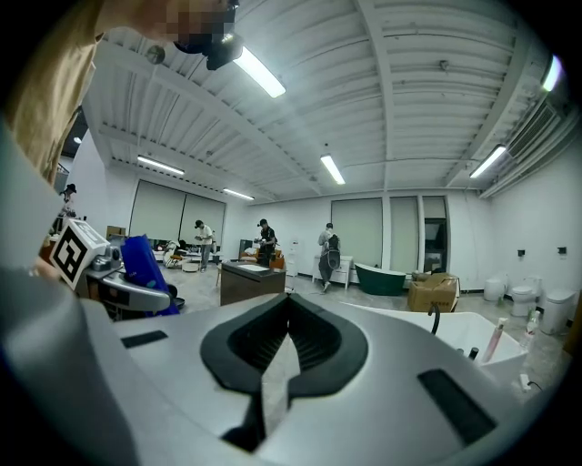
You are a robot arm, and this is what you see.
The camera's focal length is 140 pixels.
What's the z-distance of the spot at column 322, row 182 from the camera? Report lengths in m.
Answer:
3.74 m
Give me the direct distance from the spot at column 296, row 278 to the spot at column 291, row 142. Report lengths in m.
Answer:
3.53 m
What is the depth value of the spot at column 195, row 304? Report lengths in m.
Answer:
1.74 m
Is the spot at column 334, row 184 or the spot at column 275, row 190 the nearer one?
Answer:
the spot at column 334, row 184
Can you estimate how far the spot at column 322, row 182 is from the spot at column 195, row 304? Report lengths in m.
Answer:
4.01 m
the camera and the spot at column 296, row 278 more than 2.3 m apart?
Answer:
yep
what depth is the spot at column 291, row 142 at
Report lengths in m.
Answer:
2.21 m
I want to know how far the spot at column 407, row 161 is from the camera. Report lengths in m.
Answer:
2.12 m
